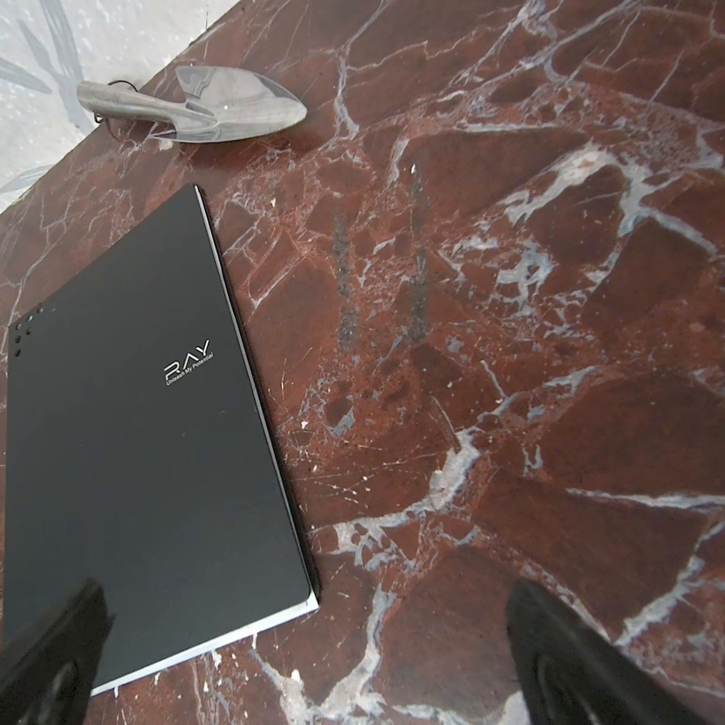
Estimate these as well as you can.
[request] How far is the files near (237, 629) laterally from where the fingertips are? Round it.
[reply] left by 0.03 m
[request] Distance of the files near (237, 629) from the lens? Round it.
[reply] 0.22 m
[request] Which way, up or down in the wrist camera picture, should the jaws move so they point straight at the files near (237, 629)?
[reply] down
